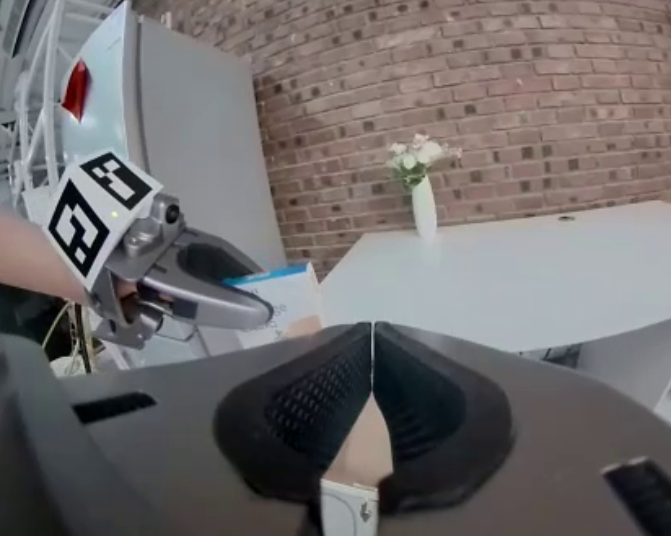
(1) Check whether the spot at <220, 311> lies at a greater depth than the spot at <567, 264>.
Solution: No
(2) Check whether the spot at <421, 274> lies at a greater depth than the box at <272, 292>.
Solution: Yes
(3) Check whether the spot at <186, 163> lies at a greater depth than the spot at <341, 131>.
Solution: No
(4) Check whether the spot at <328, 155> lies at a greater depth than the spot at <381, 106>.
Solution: Yes
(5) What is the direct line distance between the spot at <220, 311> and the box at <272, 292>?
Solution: 1.7 inches
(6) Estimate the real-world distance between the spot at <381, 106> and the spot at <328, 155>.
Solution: 10.6 inches
